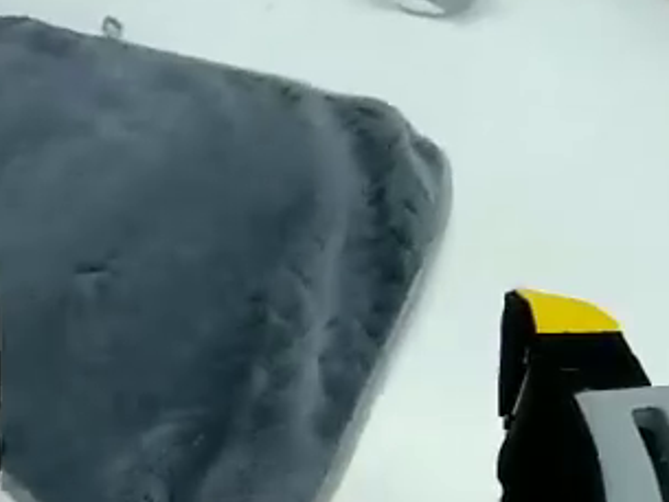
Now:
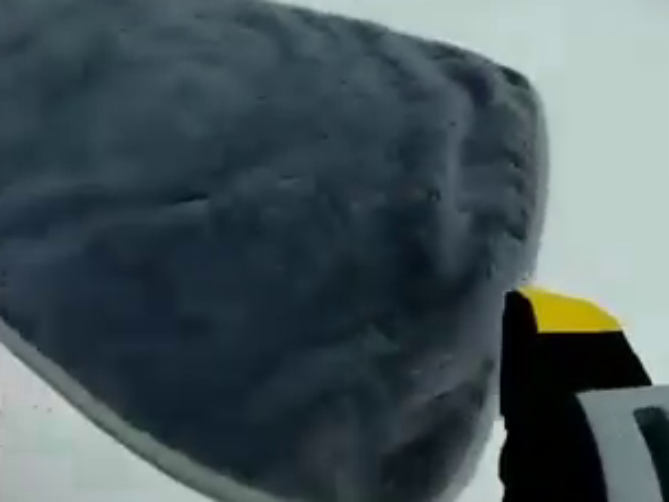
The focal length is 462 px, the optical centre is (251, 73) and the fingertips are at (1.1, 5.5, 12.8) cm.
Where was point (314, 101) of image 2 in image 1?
[224, 165]
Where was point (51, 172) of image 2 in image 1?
out of view
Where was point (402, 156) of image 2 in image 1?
[296, 220]
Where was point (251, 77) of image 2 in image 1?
[170, 141]
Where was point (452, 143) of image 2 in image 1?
[351, 206]
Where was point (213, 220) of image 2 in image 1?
[108, 291]
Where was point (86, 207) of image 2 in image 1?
[7, 267]
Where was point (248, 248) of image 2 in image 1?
[136, 313]
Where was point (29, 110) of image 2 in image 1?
out of view
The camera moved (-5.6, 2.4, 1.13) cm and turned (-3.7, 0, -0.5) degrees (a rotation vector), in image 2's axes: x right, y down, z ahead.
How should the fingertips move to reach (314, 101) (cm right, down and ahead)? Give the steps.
In image 1: (224, 165)
Lens distortion: small
Without the rotation = (224, 165) rotated by (3.7, 0, 0.5) degrees = (224, 134)
Parallax in x = 224 - 314 = -90 px
Pixels from centre = 224 - 251 = -27 px
Depth = (focal length · move right - pixels from centre · move ahead) / parallax = (462 · (-5.6) - (-27) · 1.13) / (-90) = (-2587.2 - (-30.51)) / (-90) = -2556.69 / (-90) = 28.4 cm
Right of the camera = (x - centre x) · depth / focal length = (314 - 251) · 28.4 / 462 = 3.9 cm
Down from the camera = (y - centre y) · depth / focal length = (101 - 73) · 28.4 / 462 = 1.7 cm
Offset = (right, down, depth) - fingertips = (3.9, 1.7, 28.4) - (1.1, 5.5, 12.8) = (2.8, -3.8, 15.6) cm
Between the fingers? no
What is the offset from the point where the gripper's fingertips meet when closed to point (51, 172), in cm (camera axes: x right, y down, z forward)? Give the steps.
In image 1: out of view, so can't triangulate
Depth by eye ≈ 23.4 cm
Right of the camera ≈ -11.0 cm
Down from the camera ≈ 5.5 cm
Offset = (right, down, depth) - fingertips = (-11.0, 5.5, 23.4) - (1.1, 5.5, 12.8) = (-12.1, 0.0, 10.6) cm
Between the fingers? no
